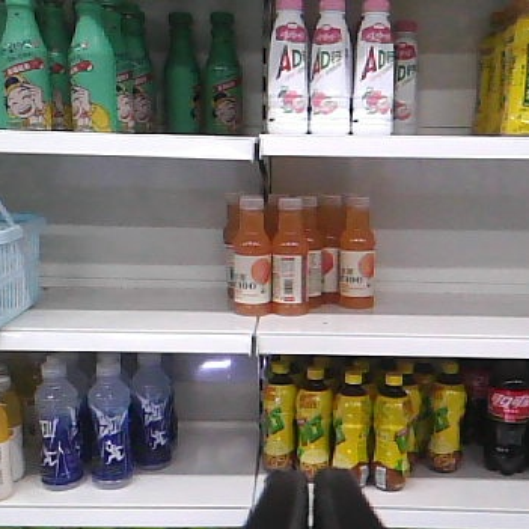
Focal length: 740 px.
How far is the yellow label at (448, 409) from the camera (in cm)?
118.8
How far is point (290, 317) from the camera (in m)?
1.257
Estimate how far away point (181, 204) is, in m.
1.443
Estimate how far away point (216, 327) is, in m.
1.184
